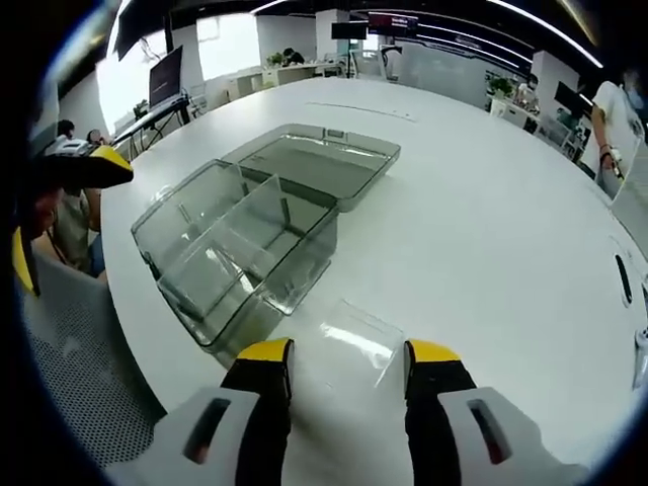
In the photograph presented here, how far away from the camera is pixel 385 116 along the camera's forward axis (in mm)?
391

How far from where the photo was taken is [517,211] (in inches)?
8.04

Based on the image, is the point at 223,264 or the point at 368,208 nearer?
the point at 223,264

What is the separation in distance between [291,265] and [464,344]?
0.123m

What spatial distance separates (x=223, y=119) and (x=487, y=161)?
649 mm

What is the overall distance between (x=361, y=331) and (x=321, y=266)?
0.178ft

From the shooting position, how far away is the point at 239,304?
0.451 feet

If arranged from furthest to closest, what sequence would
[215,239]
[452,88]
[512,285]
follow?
[452,88], [512,285], [215,239]

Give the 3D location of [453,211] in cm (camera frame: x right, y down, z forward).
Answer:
(11.5, -3.7, 19.8)

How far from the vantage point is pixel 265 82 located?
111.53 inches

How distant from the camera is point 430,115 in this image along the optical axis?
42.7cm

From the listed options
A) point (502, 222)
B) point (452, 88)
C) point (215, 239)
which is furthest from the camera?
point (452, 88)

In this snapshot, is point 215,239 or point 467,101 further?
point 467,101

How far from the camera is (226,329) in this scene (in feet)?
0.263

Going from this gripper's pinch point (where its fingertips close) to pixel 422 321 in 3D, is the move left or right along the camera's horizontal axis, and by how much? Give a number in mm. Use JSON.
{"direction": "right", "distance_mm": 43}

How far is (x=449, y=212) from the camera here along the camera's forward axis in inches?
7.76

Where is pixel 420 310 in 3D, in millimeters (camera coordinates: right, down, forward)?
(54, 43, 135)

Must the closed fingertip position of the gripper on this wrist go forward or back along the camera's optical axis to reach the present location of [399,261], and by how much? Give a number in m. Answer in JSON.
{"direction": "forward", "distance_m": 0.033}

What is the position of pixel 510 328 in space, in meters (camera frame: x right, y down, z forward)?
(0.131, 0.063, 0.117)

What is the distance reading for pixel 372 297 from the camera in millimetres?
142

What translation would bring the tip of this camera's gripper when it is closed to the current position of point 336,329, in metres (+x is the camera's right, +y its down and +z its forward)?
(-0.014, -0.003, 0.001)

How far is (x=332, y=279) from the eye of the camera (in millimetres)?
151

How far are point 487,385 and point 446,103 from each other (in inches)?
32.67

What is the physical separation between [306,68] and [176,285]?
4466 millimetres

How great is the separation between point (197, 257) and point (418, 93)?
3.016 ft

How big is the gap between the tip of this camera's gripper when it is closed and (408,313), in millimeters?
36
